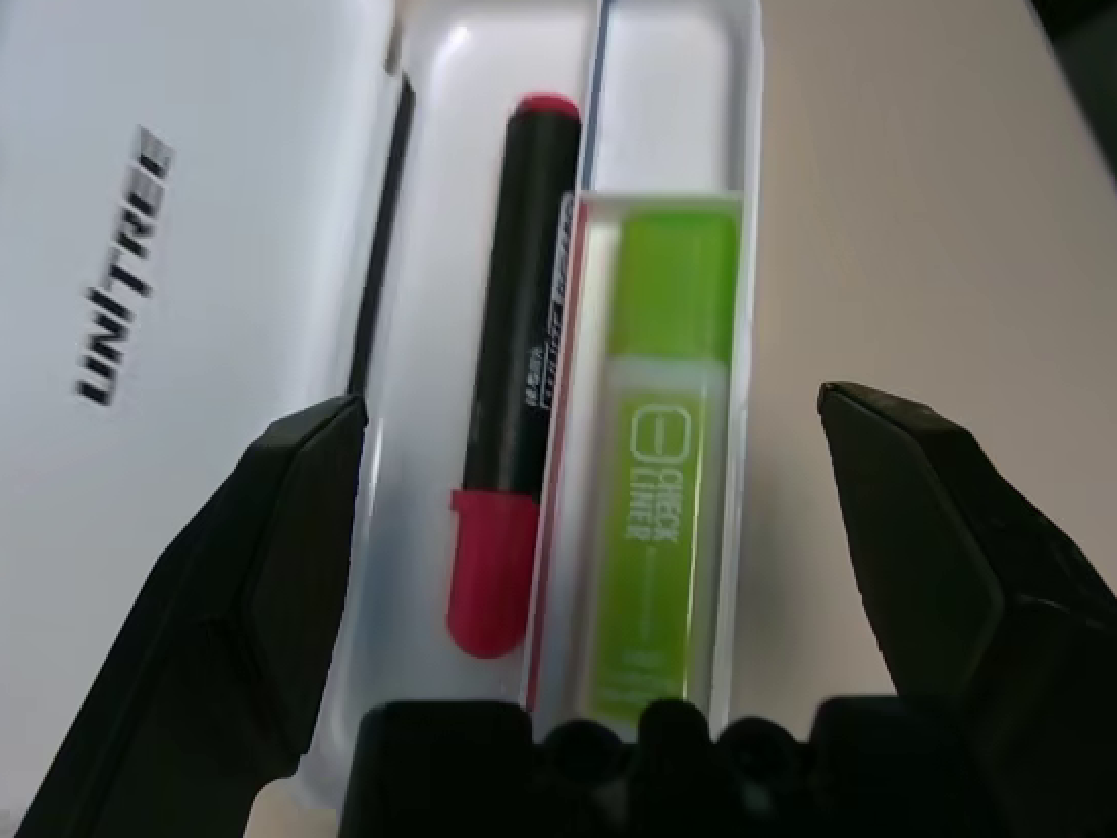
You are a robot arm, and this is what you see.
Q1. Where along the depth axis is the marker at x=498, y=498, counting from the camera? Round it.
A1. 17 cm

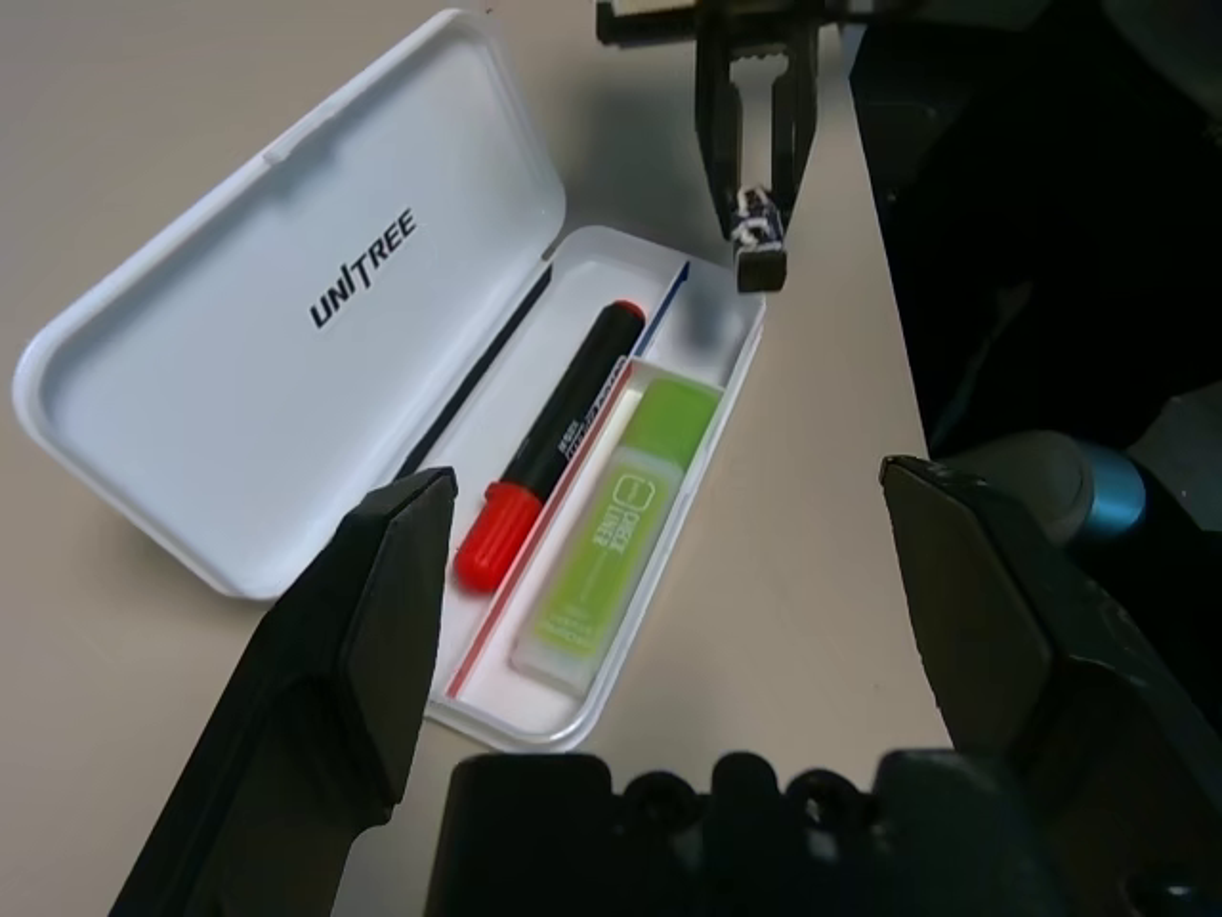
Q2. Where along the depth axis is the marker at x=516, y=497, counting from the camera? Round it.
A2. 23 cm

